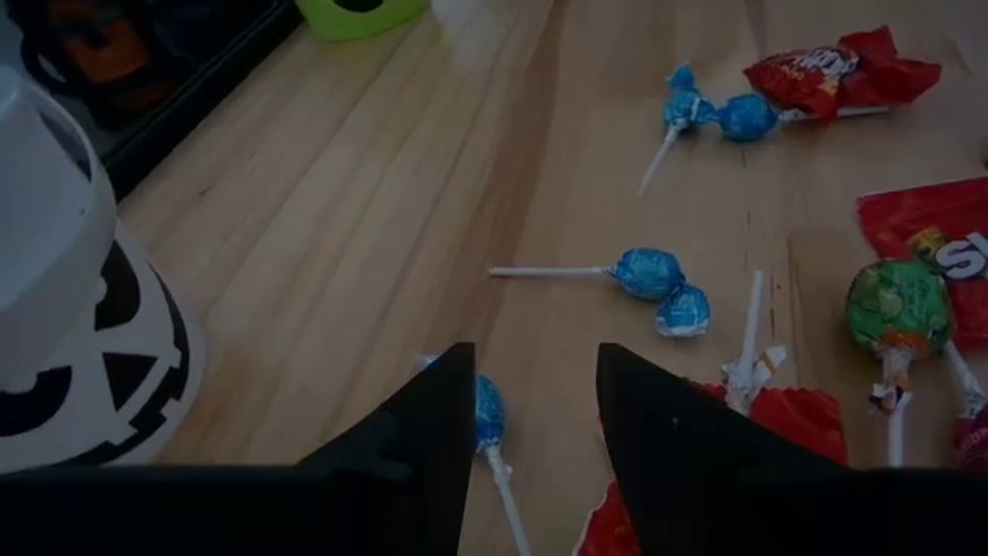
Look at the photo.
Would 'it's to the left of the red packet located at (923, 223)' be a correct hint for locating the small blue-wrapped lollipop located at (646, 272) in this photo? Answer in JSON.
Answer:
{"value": "yes"}
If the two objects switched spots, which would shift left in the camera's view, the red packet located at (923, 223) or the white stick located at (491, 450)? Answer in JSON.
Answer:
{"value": "the red packet"}
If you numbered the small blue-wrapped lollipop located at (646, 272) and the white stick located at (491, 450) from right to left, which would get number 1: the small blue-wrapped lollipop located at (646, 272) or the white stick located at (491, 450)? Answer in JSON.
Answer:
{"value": "the small blue-wrapped lollipop"}
